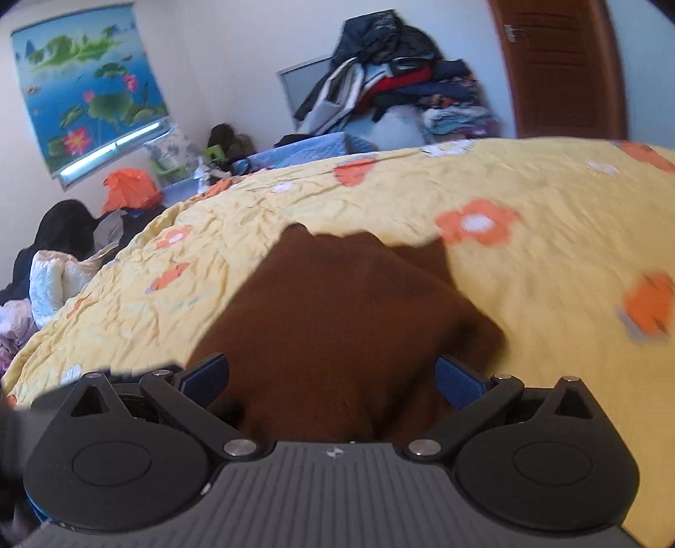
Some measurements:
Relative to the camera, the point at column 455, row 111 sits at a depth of 1.60 m.
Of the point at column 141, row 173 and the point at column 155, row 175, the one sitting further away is the point at column 155, row 175.
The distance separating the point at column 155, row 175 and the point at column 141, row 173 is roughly 0.89 m.
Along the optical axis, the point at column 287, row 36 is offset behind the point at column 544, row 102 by 0.36 m.
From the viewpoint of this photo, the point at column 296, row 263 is 0.28 m away.
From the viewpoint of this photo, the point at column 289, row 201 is 0.54 m away.
